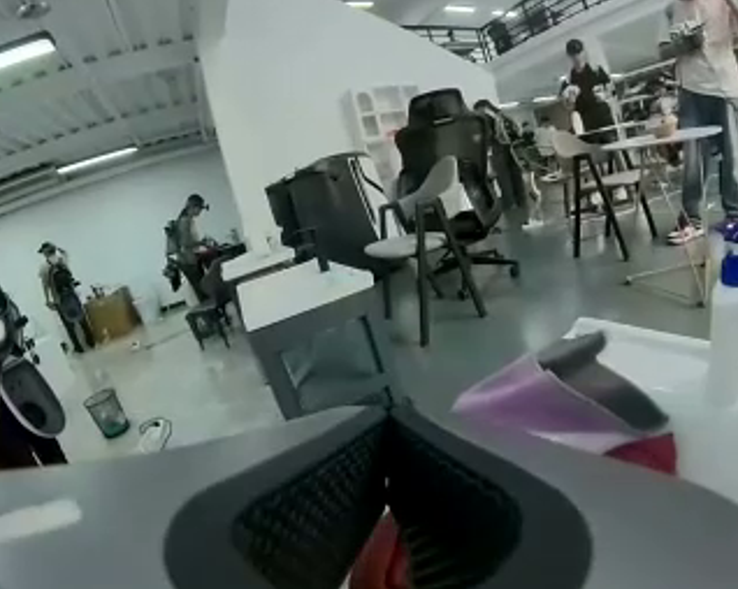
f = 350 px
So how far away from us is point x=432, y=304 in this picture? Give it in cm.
Around 196.7 centimetres.

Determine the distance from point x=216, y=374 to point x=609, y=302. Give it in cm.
266.5 centimetres

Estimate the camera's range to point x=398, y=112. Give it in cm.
The camera is 378.9 centimetres from point x=398, y=112.

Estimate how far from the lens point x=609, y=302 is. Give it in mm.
Its depth is about 1347 millimetres.

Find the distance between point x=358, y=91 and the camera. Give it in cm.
Estimated at 351.0 centimetres.

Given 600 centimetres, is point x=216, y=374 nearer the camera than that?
yes

